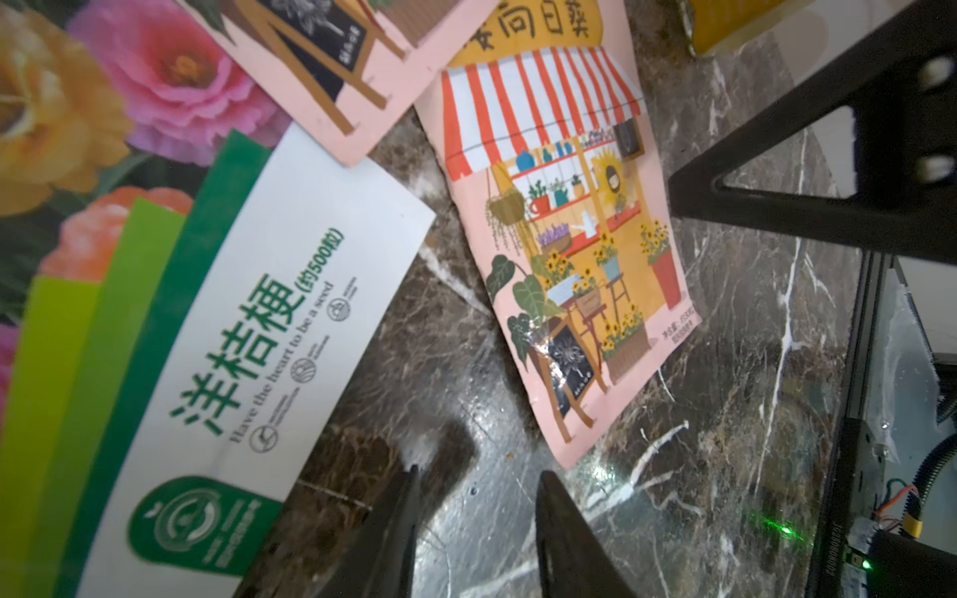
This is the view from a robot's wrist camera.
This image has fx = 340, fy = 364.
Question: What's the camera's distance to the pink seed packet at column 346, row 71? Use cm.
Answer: 9.1

